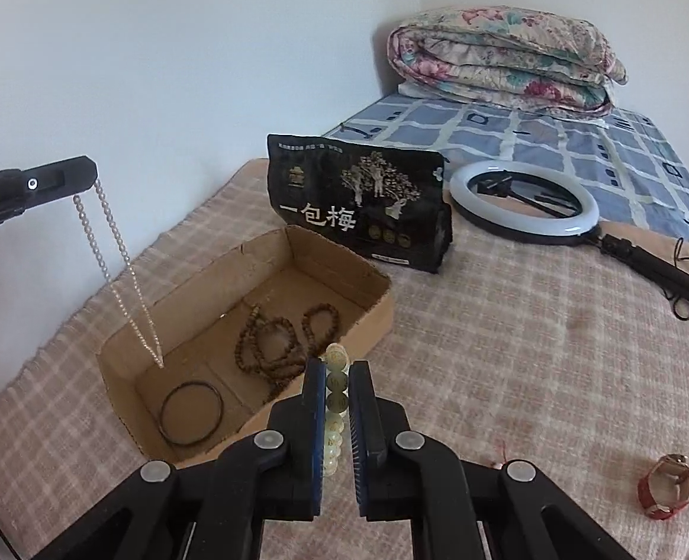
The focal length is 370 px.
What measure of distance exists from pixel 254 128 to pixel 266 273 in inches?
15.71

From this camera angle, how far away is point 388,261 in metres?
0.441

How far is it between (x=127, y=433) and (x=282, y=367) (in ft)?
0.578

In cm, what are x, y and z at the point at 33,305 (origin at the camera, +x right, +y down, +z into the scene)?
(-43.3, 3.9, 37.0)

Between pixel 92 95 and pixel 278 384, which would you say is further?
pixel 92 95

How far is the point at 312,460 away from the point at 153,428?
287mm

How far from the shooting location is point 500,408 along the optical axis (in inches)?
11.26

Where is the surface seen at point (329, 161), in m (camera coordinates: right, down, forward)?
(-0.016, -0.138, 0.412)

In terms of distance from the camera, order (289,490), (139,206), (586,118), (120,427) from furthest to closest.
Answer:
(586,118), (139,206), (120,427), (289,490)

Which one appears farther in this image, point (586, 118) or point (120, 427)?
point (586, 118)

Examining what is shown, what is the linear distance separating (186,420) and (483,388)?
27.5 centimetres

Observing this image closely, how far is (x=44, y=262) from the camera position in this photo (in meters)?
0.376

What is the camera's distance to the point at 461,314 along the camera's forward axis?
37.1 cm

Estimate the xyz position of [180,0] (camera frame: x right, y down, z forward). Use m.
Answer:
(-0.262, -0.454, 0.416)

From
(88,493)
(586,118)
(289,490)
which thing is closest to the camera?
(289,490)

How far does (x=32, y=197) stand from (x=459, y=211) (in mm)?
510

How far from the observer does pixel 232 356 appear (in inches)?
13.86

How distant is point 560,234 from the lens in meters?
0.421

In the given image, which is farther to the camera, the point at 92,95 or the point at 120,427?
the point at 92,95

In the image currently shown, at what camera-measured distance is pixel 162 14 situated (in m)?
0.404

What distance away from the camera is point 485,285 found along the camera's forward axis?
39.7 centimetres

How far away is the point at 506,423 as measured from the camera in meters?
0.273

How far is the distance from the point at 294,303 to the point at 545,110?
981 millimetres
